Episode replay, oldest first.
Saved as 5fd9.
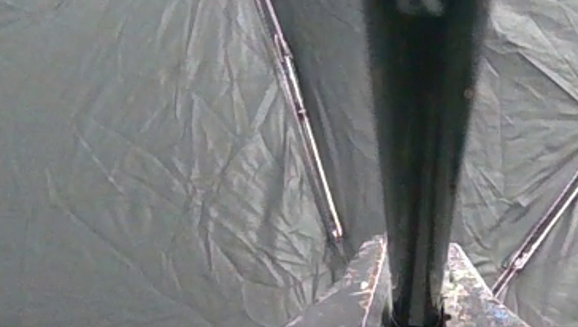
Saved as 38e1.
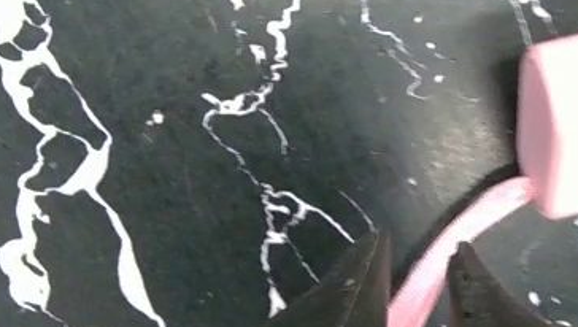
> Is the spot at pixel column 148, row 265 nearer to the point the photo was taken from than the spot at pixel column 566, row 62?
no
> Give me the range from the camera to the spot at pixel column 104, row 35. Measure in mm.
188 millimetres
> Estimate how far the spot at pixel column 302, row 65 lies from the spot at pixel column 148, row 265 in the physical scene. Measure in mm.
71 millimetres
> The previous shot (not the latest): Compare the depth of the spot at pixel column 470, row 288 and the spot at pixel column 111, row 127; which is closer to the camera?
the spot at pixel column 470, row 288
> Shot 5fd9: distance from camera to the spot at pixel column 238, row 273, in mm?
413 millimetres
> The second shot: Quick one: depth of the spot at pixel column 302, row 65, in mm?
186 millimetres
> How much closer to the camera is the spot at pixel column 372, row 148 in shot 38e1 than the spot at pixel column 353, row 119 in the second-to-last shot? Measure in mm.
248 millimetres
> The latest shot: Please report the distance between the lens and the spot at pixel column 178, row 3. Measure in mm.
185 millimetres
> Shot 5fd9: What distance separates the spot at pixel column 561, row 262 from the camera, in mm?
396 millimetres
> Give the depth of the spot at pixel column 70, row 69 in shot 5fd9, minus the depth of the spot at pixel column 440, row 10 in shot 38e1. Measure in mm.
268 millimetres
